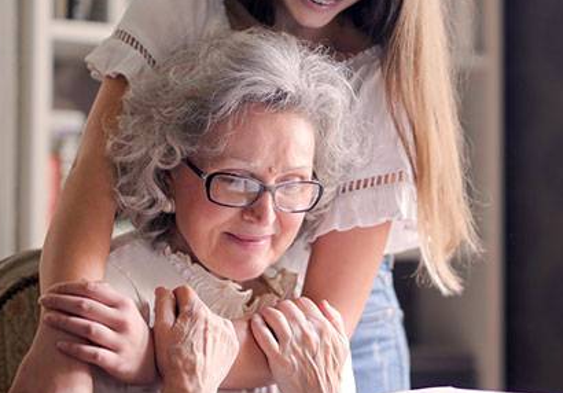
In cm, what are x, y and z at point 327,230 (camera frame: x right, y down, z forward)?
(6, 4, 168)

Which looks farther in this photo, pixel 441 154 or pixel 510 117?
pixel 510 117

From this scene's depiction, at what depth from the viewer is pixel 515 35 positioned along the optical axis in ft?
10.7

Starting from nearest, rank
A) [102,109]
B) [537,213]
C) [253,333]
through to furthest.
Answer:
[253,333] → [102,109] → [537,213]

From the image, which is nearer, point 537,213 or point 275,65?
point 275,65

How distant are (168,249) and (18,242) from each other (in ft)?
3.97

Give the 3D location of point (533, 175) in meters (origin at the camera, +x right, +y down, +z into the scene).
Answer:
(0.63, -0.05, 3.23)

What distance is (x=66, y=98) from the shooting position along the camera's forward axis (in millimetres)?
3048

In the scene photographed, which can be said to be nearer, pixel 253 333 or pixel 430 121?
pixel 253 333

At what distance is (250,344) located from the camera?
56.5 inches

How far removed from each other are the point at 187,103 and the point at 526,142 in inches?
74.2

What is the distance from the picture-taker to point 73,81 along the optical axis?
306cm

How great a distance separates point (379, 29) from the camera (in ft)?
5.71

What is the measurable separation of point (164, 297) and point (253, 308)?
23 centimetres

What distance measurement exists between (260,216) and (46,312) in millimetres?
282

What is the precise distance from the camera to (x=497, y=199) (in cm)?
318

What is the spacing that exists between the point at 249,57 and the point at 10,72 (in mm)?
1285

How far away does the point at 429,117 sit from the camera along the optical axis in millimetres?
1732

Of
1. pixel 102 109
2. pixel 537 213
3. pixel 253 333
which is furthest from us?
pixel 537 213

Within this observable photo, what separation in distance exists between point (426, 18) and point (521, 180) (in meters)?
1.61

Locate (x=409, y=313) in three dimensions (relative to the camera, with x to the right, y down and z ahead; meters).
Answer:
(0.34, 0.31, 3.39)

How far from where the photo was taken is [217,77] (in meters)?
1.51

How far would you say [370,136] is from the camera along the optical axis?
174 cm
